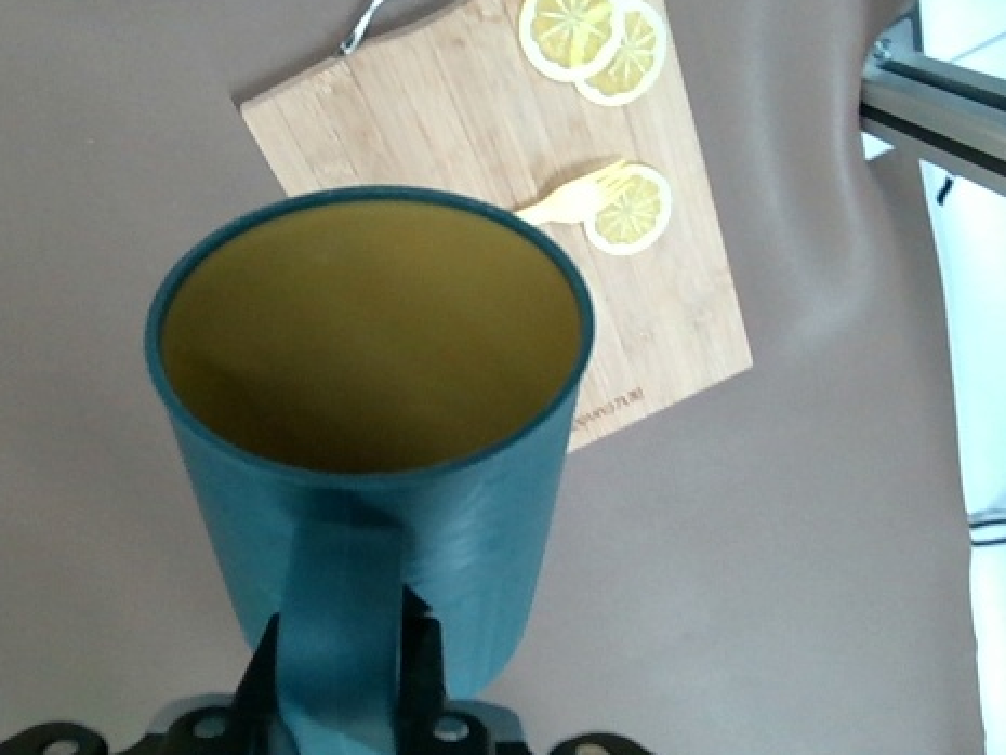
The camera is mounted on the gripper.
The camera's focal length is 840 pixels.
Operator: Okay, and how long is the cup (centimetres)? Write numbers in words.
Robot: Eleven centimetres
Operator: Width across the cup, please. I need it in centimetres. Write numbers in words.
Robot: Seven centimetres
